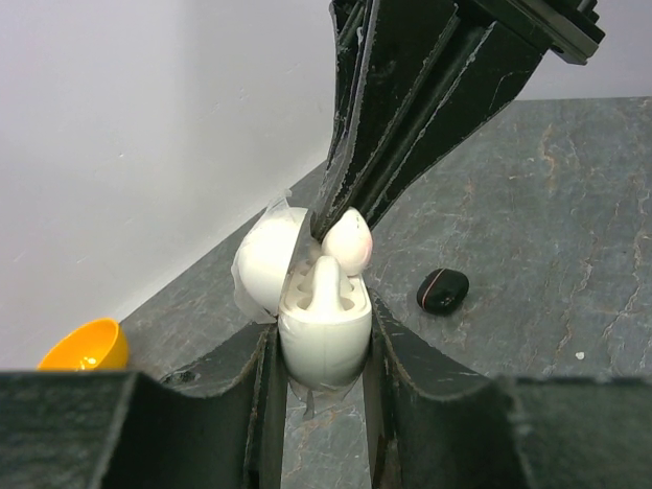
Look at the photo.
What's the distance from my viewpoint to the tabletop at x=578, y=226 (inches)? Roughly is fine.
17 inches
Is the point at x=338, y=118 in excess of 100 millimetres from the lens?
Yes
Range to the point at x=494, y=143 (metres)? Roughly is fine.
0.63 metres
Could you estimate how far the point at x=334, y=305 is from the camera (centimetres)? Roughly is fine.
10 centimetres
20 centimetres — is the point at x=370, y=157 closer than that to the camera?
Yes
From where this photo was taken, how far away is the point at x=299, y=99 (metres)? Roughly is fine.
0.79 metres
